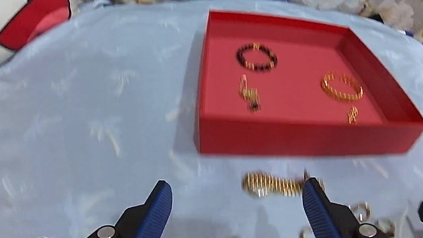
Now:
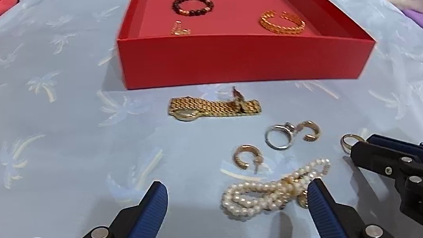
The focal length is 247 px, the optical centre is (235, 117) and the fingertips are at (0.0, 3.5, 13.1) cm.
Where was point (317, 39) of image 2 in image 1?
[375, 127]
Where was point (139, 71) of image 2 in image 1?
[214, 140]
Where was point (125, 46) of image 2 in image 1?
[209, 121]
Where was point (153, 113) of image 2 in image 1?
[227, 185]
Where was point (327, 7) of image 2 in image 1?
[383, 75]
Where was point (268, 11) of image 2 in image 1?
[328, 72]
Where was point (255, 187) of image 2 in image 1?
out of view
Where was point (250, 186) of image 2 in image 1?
out of view
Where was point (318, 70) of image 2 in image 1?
[373, 147]
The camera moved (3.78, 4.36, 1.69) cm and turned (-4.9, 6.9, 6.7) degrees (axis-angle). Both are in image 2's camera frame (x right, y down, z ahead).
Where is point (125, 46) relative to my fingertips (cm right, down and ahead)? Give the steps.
Same point in image 1: (209, 121)
Lens distortion: too large to triangulate
Depth ~ 16.6 cm
Right of the camera ~ -8.2 cm
Down from the camera ~ -5.3 cm
From the fingertips = (right, down, depth) - fingertips = (-8.2, -5.3, 16.6) - (0.0, 3.5, 13.1) = (-8.2, -8.8, 3.5) cm
Between the fingers? no
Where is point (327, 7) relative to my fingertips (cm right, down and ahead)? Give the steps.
Same point in image 1: (383, 75)
Lens distortion: too large to triangulate
Depth ~ 28.4 cm
Right of the camera ~ 12.0 cm
Down from the camera ~ -14.3 cm
From the fingertips = (right, down, depth) - fingertips = (12.0, -14.3, 28.4) - (0.0, 3.5, 13.1) = (12.0, -17.8, 15.3) cm
Between the fingers? no
